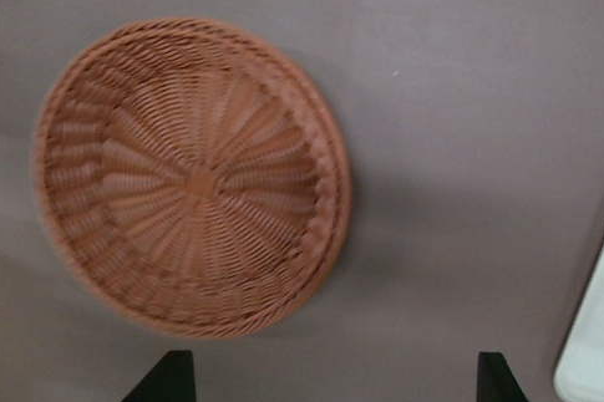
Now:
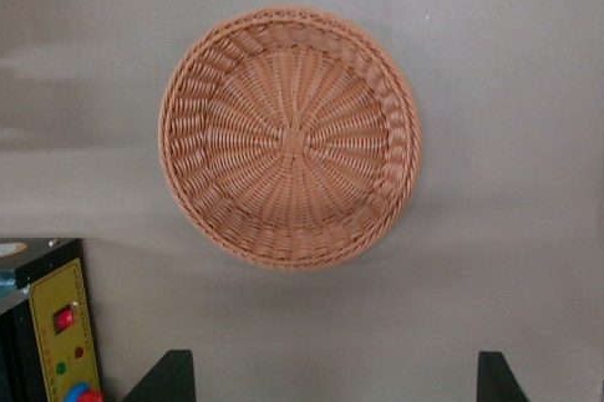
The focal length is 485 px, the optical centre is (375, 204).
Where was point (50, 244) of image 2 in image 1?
out of view
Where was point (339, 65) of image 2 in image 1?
[276, 104]
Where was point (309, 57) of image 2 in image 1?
[242, 87]
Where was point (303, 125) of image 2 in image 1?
[218, 164]
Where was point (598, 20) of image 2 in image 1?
[598, 126]
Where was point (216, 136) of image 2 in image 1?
[115, 152]
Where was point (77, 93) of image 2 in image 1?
out of view
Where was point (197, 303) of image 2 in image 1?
[58, 334]
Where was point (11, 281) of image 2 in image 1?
out of view
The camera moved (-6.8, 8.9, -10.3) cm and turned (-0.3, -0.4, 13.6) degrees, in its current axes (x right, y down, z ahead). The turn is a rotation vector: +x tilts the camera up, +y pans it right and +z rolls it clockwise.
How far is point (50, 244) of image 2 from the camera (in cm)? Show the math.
Same point in image 1: out of view, so can't triangulate
Depth: about 57.6 cm
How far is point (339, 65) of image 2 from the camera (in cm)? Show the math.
Same point in image 1: (276, 104)
Lens distortion: small
Corrected for the turn = (276, 104) rotated by (0.3, 0.4, -13.6) degrees = (258, 127)
Disparity in x = 258 - 339 = -81 px
Pixels from centre = 258 - 375 = -117 px
Depth = (focal length * move right - pixels from centre * move ahead) / disparity = (485 * (-6.8) - (-117) * (-10.3)) / (-81) = (-3298 - 1205.1) / (-81) = -4503.1 / (-81) = 55.6 cm
